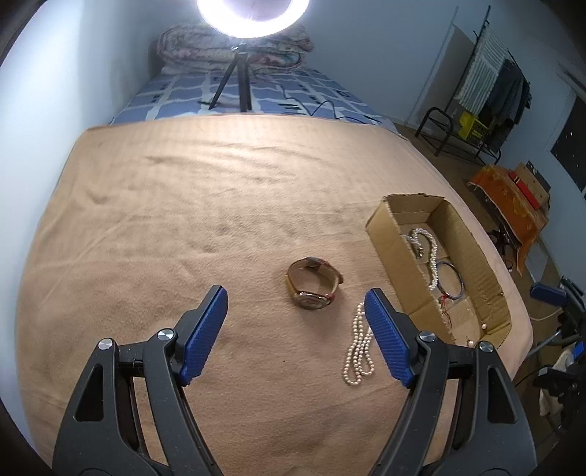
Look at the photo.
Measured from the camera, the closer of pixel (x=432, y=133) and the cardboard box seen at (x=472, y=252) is the cardboard box seen at (x=472, y=252).
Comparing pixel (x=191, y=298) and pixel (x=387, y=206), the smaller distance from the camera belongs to pixel (x=191, y=298).
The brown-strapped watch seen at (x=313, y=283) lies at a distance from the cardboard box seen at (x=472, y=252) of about 11 inches.
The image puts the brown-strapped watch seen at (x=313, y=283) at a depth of 10 inches.
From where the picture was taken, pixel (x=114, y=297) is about 7 inches away.
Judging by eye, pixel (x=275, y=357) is 8 inches from the camera.
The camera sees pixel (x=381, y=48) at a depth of 50 inches.
